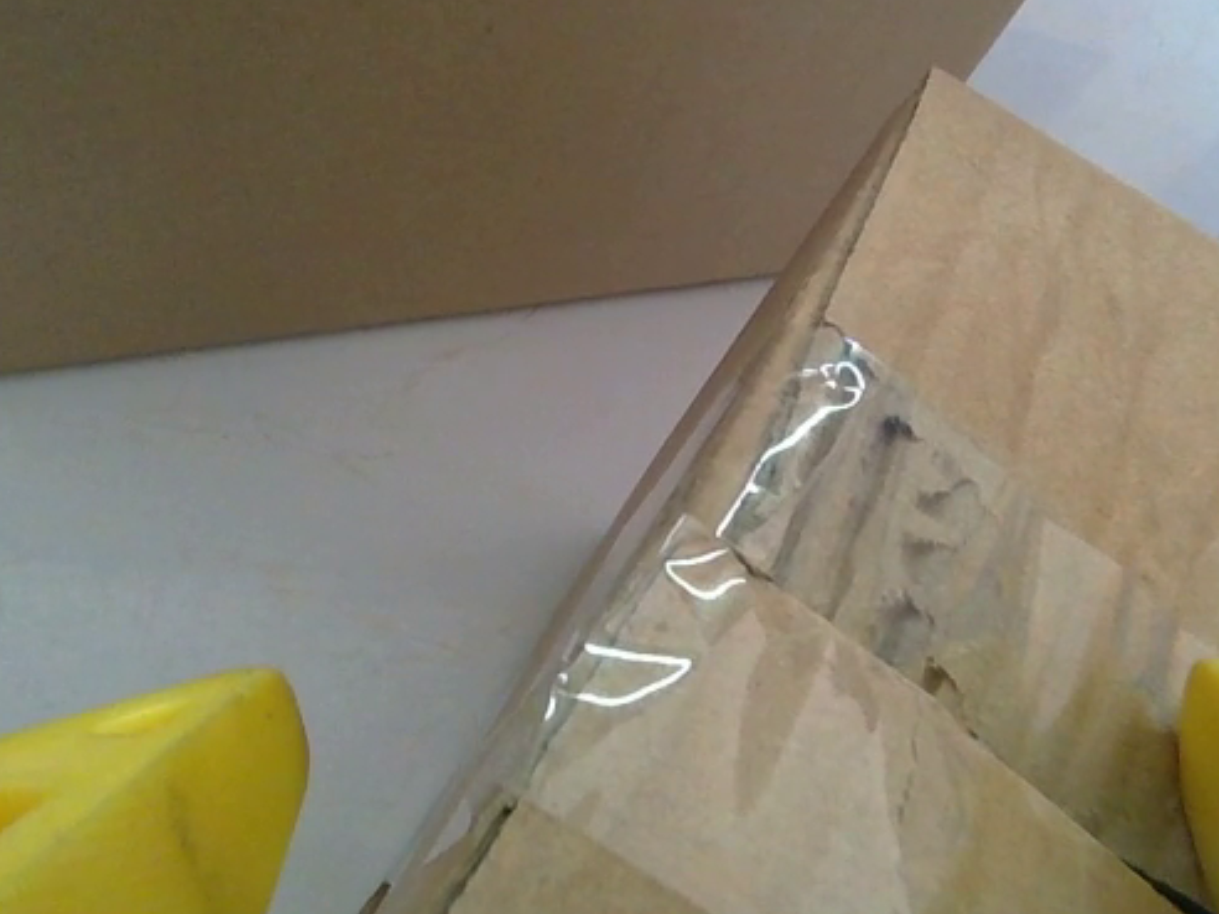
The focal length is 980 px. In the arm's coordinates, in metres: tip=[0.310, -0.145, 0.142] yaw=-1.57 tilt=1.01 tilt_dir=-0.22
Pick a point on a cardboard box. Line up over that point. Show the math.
Cardboard box: pixel (310, 48)
Going straight down, the gripper lands at: (522, 823)
Error right in the picture ≈ -0.059 m
Error up in the picture ≈ 0.103 m
Picture right, in the arm's axes = (cos(yaw), sin(yaw)) = (cos(-1.57), sin(-1.57)) = (0.001, -1.000)
Picture up, in the arm's axes = (-sin(yaw), cos(yaw)) = (1.000, 0.001)
Move = error right × picture right + error up × picture up = -0.059 × (0.001, -1.000) + 0.103 × (1.000, 0.001) = (0.103, 0.059) m
New position = tip + move = (0.310, -0.145) + (0.103, 0.059) = (0.413, -0.086) m
Length of the move = √(0.103² + 0.059²) = 0.119 m
Lined up to begin with (within 0.02 m)? 0.119 ≥ 0.02, so no
